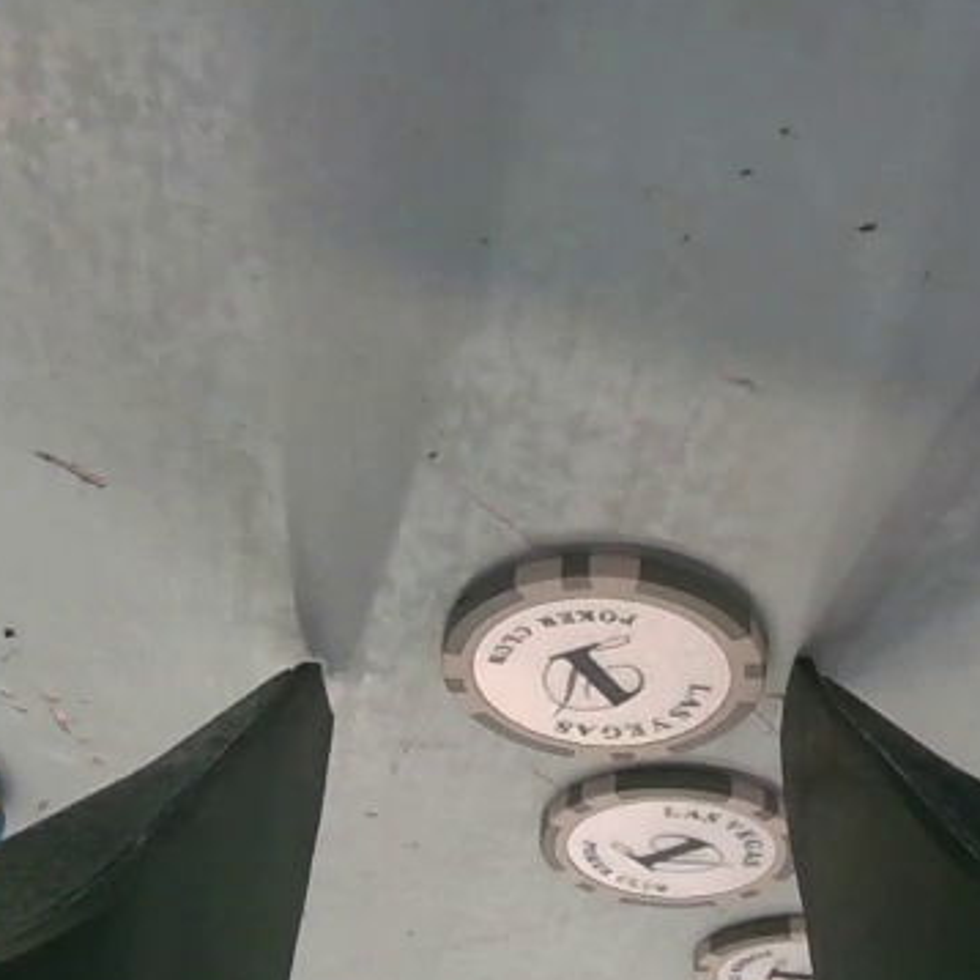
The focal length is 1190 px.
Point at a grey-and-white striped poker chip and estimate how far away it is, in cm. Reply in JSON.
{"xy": [606, 652], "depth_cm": 14.3}
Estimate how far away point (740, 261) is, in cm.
10.3
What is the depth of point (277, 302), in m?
0.11
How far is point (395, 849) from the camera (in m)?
0.19
